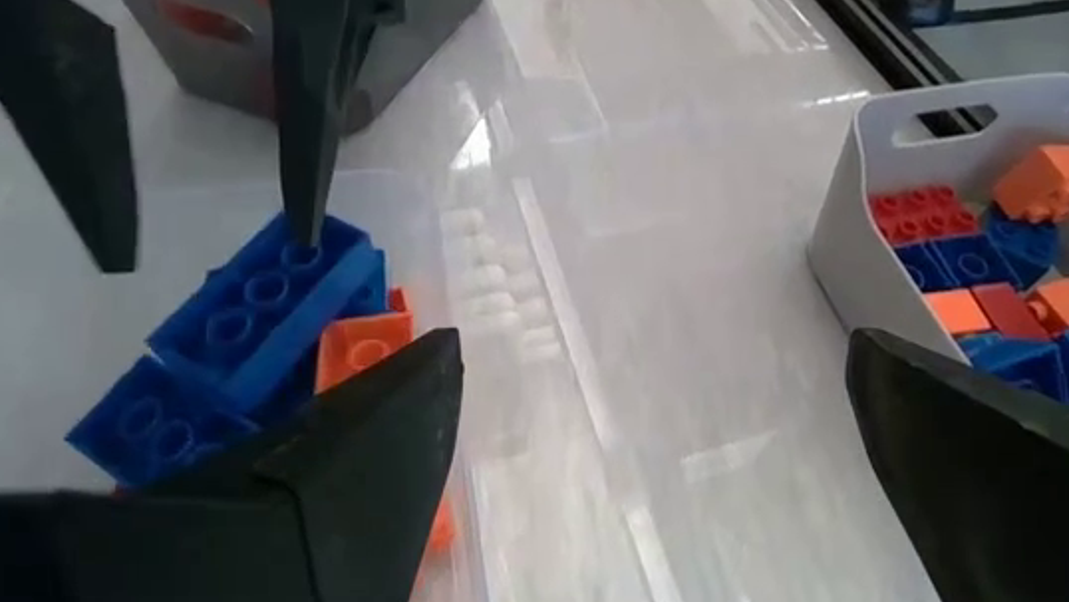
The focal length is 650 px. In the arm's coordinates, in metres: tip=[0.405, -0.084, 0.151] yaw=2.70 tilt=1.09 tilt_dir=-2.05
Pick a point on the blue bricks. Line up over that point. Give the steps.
Blue bricks: pixel (253, 322)
Spot straight below the gripper: (590, 600)
Offset right in the picture ≈ -0.109 m
Offset up in the picture ≈ 0.058 m
Picture right, in the arm's axes = (cos(yaw), sin(yaw)) = (cos(2.70), sin(2.70)) = (-0.904, 0.427)
Picture up, in the arm's axes = (-sin(yaw), cos(yaw)) = (-0.427, -0.904)
Move = offset right × picture right + offset up × picture up = -0.109 × (-0.904, 0.427) + 0.058 × (-0.427, -0.904) = (0.074, -0.099) m
Goal = tip + move = (0.405, -0.084) + (0.074, -0.099) = (0.479, -0.183) m
Length of the move = √(0.074² + (-0.099)²) = 0.124 m
Already lined up (within 0.02 m)? 0.124 ≥ 0.02, so no
